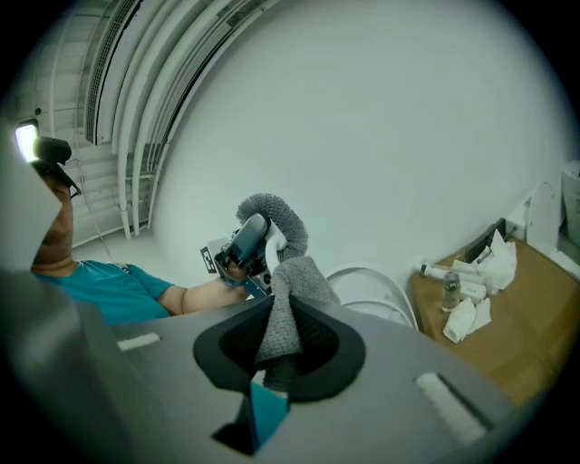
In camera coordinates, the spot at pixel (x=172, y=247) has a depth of one hundred forty-six centimetres.
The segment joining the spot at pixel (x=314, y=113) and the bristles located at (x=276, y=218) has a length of sixty-three centimetres.
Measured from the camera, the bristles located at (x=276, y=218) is eighteen centimetres away.
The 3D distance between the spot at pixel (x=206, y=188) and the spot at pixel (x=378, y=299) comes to one hundred nineteen centimetres.
